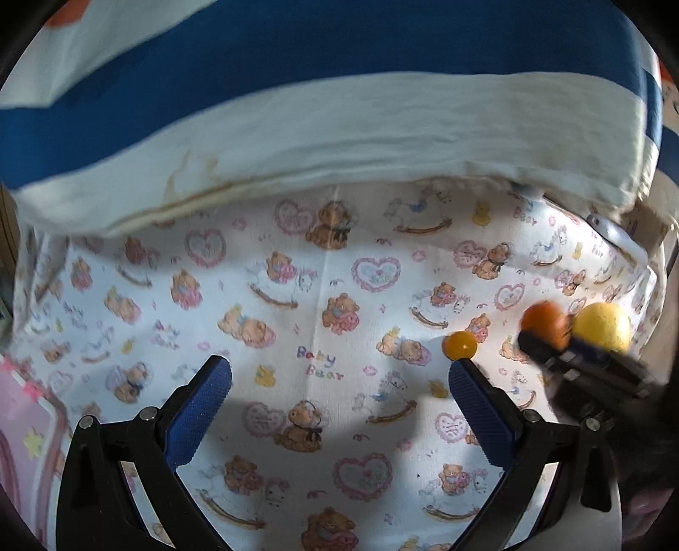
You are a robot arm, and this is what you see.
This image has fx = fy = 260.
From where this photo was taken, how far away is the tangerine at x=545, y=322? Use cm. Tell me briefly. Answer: 13.9 centimeters or so.
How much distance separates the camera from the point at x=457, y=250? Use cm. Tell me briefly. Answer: Close to 17.8 centimeters.
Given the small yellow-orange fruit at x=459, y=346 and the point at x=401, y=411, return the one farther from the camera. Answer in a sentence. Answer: The small yellow-orange fruit at x=459, y=346 is more distant.
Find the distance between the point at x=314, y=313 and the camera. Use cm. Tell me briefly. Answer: Roughly 20.7 centimeters from the viewpoint.
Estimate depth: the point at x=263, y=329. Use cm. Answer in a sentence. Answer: I'd estimate 20.1 centimeters.
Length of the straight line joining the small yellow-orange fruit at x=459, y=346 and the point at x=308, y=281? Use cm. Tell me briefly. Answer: roughly 13.6 centimeters
